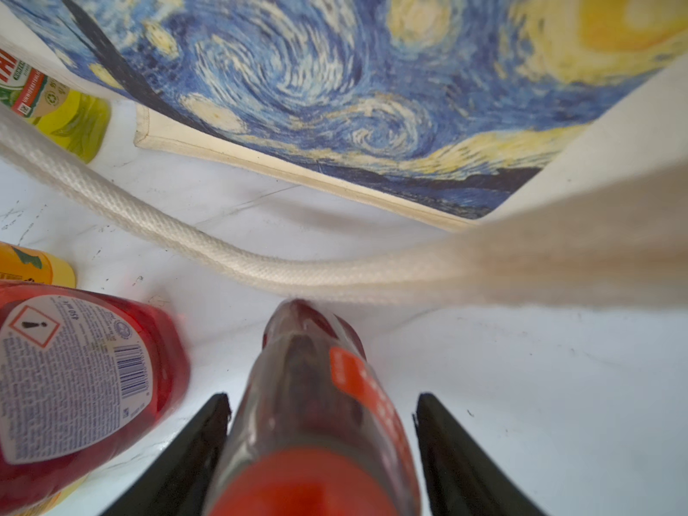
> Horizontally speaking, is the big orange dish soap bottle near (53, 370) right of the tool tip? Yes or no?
no
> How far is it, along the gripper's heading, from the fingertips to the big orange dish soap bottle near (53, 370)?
The big orange dish soap bottle near (53, 370) is 28 mm ahead.
